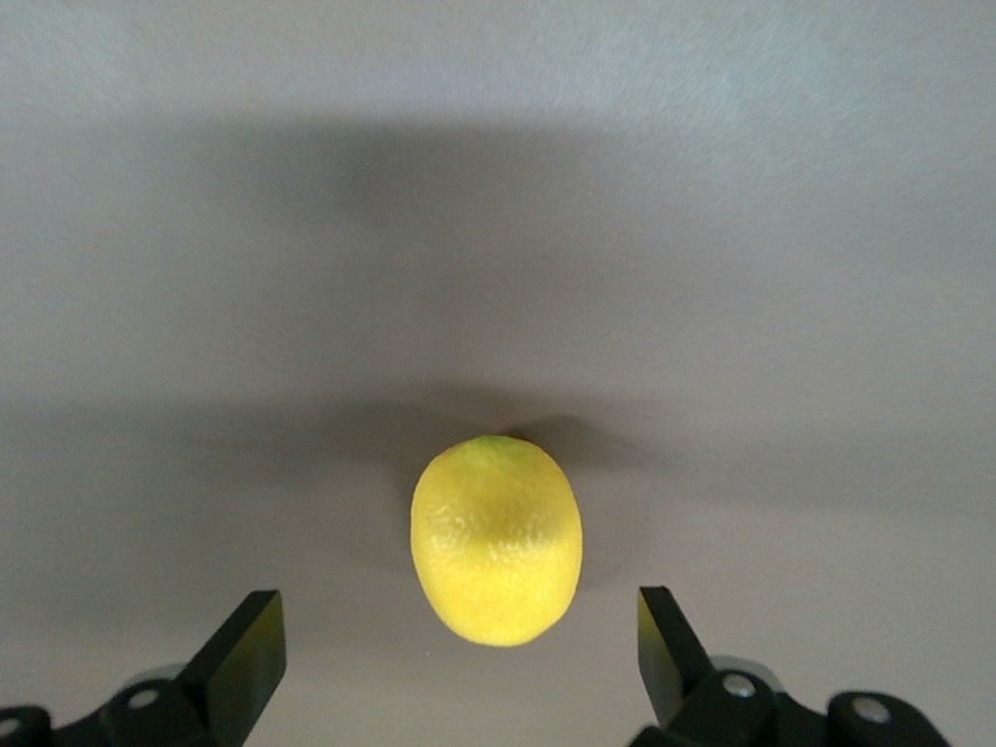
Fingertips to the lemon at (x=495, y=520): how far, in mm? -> About 33 mm.
